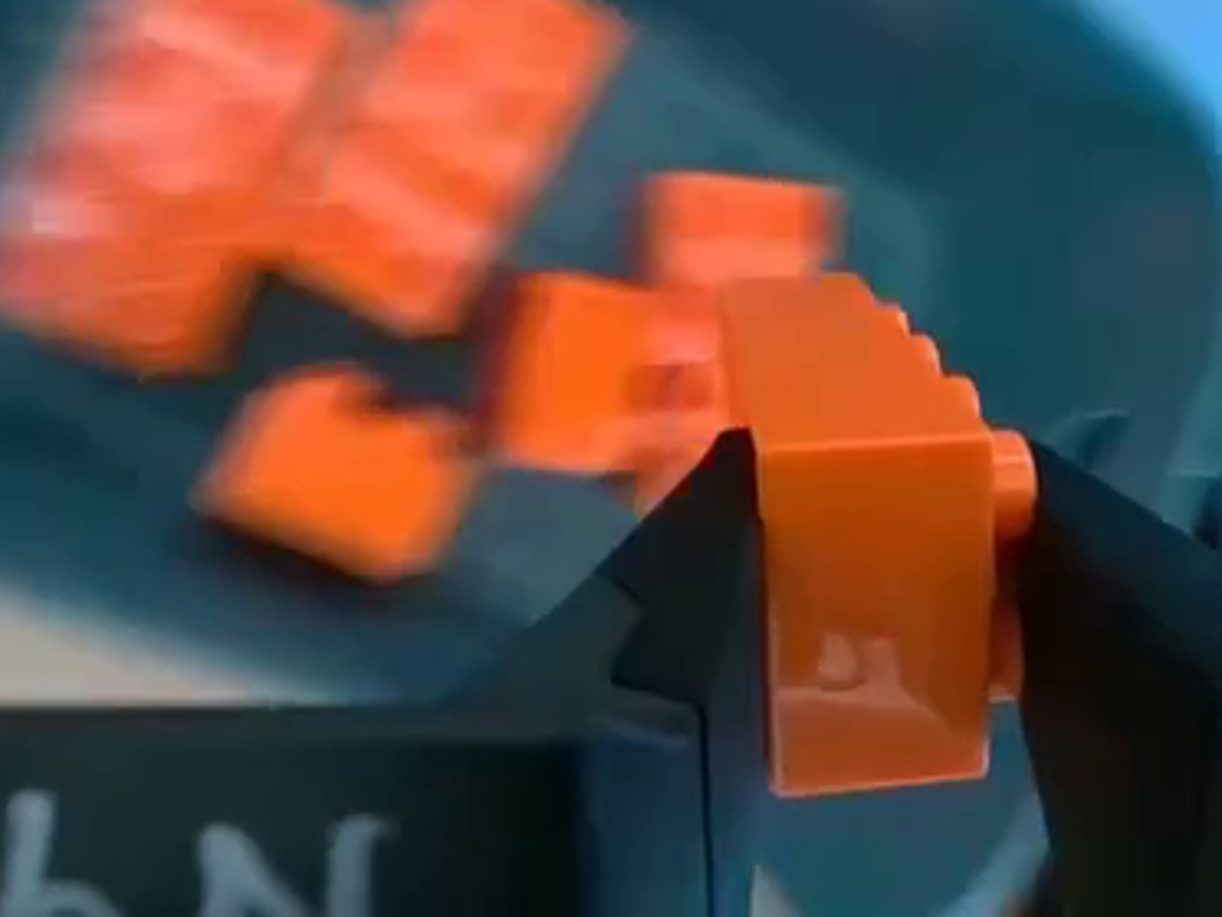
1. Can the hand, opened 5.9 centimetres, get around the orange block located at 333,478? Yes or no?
yes
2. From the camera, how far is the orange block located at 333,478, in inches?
about 6.8 inches
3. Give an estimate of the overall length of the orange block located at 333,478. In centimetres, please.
about 3.8 centimetres
